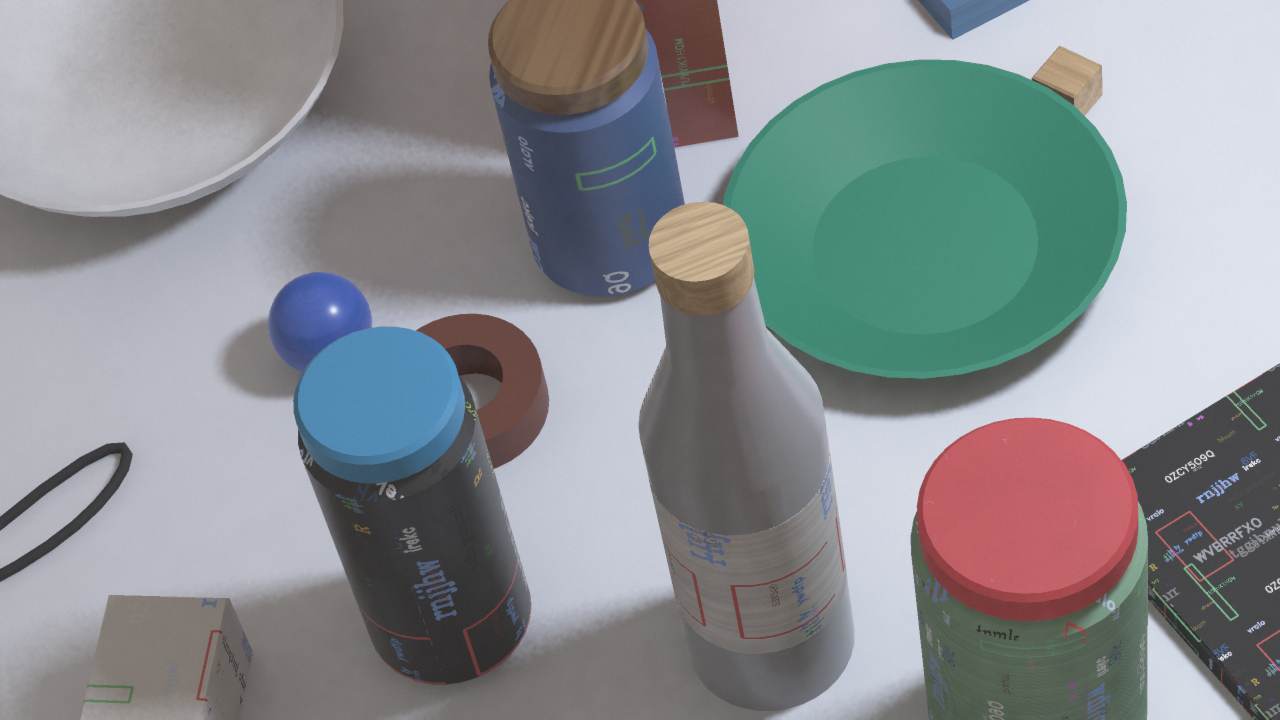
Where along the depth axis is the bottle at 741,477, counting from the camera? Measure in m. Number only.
0.99

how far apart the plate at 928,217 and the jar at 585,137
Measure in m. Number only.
0.16

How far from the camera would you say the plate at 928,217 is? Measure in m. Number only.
1.22

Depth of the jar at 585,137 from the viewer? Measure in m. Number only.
1.14

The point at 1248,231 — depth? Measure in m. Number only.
1.20

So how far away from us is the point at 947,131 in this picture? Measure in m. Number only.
1.24

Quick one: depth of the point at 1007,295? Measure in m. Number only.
1.20

